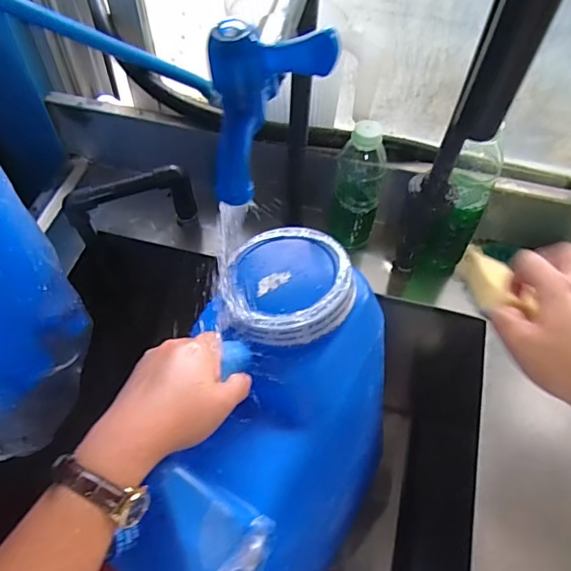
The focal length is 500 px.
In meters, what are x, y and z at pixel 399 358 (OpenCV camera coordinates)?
(0.203, 0.130, 0.890)

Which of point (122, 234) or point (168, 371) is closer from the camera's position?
point (168, 371)

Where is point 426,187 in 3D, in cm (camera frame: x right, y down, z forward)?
(14.5, -10.0, 51.5)

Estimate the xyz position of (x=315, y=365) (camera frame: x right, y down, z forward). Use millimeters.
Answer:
(26, 69, 436)

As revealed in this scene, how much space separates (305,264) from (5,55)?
0.516m

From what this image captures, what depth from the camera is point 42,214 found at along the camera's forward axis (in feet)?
2.176

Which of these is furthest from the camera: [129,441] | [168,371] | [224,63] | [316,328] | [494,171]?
[494,171]

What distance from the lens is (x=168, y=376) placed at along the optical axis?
35.7 cm

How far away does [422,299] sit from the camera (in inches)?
26.42

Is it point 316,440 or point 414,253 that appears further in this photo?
point 414,253

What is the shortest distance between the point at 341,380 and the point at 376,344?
6.1cm

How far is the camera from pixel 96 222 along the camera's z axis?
68.3 cm

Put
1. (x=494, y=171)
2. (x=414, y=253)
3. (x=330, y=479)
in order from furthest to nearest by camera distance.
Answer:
(x=414, y=253) > (x=494, y=171) > (x=330, y=479)

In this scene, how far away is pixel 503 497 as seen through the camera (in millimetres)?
493

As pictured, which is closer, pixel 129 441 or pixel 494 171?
pixel 129 441

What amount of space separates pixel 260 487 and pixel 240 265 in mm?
193

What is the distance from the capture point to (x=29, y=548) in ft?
0.925

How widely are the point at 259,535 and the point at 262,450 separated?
6.3 centimetres

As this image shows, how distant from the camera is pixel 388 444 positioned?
2.866 feet

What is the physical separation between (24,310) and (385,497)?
63.0 cm

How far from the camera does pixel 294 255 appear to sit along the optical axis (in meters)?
0.466

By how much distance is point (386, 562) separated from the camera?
2.534 feet

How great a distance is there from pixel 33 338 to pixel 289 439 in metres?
0.270
